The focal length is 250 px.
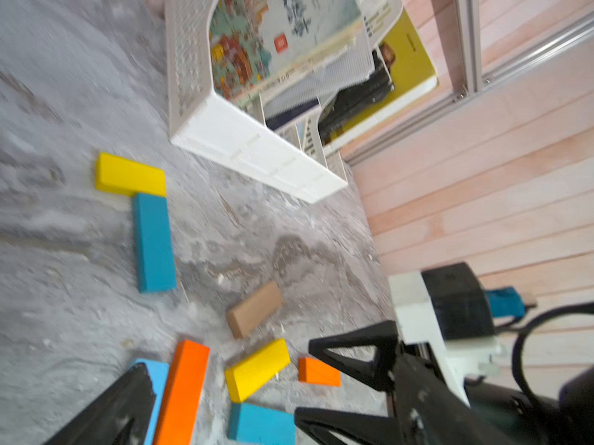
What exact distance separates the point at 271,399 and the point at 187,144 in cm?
30.9

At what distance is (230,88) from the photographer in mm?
305

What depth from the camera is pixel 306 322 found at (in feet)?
1.281

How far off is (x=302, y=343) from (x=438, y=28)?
68.1 cm

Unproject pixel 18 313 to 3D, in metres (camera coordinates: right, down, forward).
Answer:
(-0.186, 0.056, 0.147)

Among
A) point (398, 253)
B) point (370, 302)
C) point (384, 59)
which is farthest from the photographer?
point (398, 253)

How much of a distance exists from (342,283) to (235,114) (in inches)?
14.97

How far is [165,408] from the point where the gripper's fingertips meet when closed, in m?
0.160

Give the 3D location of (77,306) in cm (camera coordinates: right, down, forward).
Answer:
(-16.7, 6.0, 17.3)

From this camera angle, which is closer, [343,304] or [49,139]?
[49,139]

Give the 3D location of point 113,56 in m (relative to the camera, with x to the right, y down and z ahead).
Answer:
(-0.212, -0.180, 0.272)

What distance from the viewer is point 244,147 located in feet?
1.085

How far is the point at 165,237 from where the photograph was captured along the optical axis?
0.233 m

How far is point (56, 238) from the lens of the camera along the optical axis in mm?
176

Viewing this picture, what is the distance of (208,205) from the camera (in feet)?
1.021

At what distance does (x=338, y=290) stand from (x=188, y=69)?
426mm

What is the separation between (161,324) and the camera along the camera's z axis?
0.713 feet

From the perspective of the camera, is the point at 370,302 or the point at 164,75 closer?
the point at 164,75

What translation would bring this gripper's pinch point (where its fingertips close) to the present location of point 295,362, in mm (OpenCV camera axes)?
(6, 129, 248)

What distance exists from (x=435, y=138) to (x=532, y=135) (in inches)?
8.06

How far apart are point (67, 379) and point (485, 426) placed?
0.231 metres

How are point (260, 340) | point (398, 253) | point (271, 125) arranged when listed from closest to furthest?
point (260, 340) → point (271, 125) → point (398, 253)

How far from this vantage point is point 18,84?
0.622ft

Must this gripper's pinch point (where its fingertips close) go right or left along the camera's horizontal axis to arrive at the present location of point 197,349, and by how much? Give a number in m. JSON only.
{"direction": "left", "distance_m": 0.085}

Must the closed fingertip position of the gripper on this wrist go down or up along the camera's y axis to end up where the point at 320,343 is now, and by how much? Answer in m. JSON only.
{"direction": "down", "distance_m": 0.055}

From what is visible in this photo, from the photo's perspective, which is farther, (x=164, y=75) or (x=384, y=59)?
(x=384, y=59)

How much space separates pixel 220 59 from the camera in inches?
12.63
